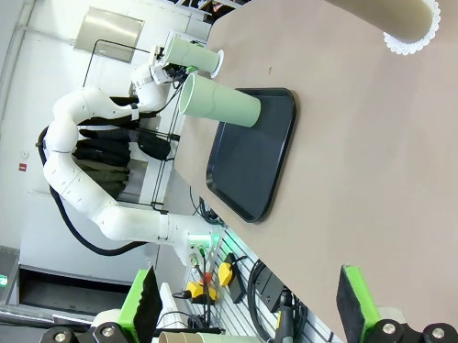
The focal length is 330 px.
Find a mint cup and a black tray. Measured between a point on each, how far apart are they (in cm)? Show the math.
Mint cup: pixel (205, 98), depth ~ 62.8 cm
Black tray: pixel (248, 155), depth ~ 71.2 cm
Gap across the image ~ 13.4 cm
Depth gap = 71.2 - 62.8 = 8.4 cm
Distance = sqrt(gap across the image**2 + depth gap**2) = sqrt(13.4**2 + 8.4**2) = 15.8 cm
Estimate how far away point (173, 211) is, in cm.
427.2
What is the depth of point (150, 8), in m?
3.936
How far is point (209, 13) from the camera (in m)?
3.336
